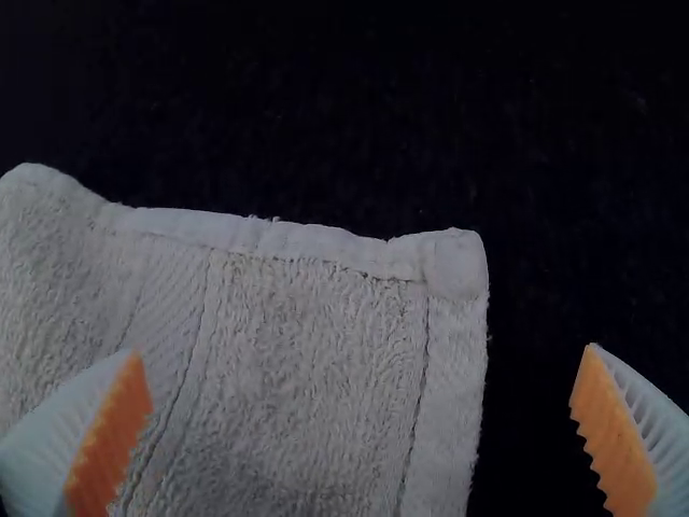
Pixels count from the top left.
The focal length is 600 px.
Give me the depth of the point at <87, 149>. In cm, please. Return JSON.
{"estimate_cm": 17.0}
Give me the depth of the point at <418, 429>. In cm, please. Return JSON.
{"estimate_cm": 11.5}
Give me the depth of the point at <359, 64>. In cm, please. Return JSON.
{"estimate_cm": 14.8}
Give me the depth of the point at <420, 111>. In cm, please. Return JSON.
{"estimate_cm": 13.9}
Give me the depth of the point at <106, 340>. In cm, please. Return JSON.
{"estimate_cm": 13.1}
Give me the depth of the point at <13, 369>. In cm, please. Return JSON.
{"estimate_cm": 12.0}
